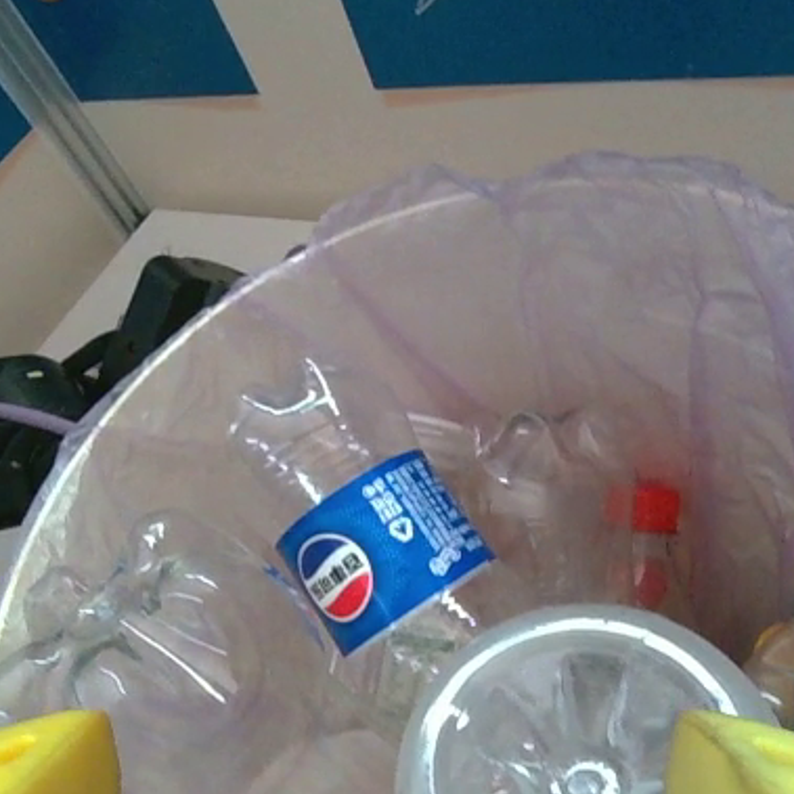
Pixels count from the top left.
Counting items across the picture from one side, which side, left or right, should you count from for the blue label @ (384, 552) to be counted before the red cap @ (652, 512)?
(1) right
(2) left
2
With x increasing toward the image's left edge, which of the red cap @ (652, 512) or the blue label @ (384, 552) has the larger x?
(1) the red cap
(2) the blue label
2
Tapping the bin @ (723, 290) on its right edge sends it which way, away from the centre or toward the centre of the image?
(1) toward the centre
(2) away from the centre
1
